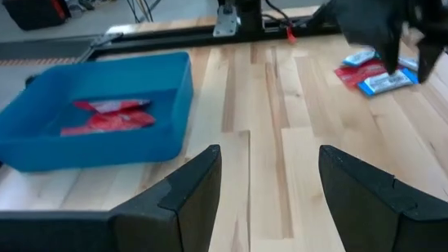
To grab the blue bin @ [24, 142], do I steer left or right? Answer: Left.
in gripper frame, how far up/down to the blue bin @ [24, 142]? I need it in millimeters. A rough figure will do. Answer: Down 89 mm.
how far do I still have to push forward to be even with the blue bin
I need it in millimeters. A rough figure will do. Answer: 184 mm.
